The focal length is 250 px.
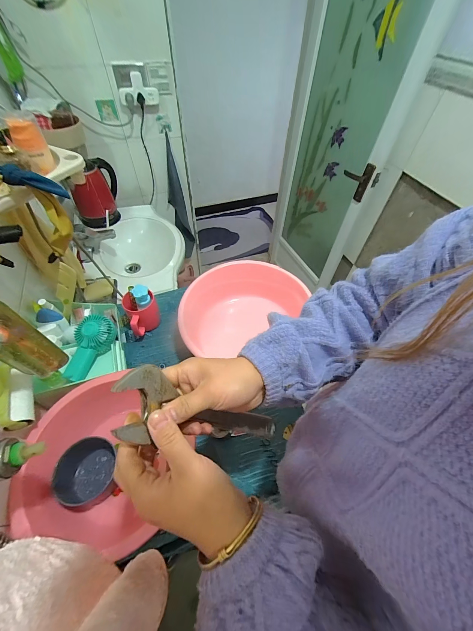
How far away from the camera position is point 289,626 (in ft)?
0.491

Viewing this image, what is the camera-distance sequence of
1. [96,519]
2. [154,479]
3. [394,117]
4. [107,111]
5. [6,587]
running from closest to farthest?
[6,587], [154,479], [96,519], [394,117], [107,111]

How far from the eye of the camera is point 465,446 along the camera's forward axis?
14.4cm

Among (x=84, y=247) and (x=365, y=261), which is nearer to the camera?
(x=84, y=247)

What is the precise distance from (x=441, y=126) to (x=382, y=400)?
3.834ft

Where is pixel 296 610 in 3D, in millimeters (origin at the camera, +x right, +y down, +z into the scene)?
(37, 181, 153)

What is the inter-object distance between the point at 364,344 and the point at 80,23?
1.194m

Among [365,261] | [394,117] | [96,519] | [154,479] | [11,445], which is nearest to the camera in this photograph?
[154,479]

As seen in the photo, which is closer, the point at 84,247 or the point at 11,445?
the point at 11,445

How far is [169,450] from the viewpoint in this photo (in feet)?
0.663

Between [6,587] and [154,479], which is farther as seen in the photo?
[154,479]

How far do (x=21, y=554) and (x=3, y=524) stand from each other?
0.308 m

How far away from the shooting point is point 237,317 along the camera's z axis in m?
0.733

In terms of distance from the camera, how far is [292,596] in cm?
15.7

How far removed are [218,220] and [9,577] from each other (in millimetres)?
2426

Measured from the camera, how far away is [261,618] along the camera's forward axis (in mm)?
154

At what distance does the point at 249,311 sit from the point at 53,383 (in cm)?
49.9

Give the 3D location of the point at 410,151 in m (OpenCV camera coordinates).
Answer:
(0.649, -0.612, 0.933)

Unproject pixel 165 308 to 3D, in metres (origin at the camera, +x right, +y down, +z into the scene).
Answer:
(-0.211, -0.020, 0.747)

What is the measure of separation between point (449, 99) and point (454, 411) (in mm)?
1149

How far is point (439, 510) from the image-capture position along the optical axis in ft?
0.439

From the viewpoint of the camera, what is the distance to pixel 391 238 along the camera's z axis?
1.115m

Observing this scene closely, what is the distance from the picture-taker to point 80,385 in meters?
0.489
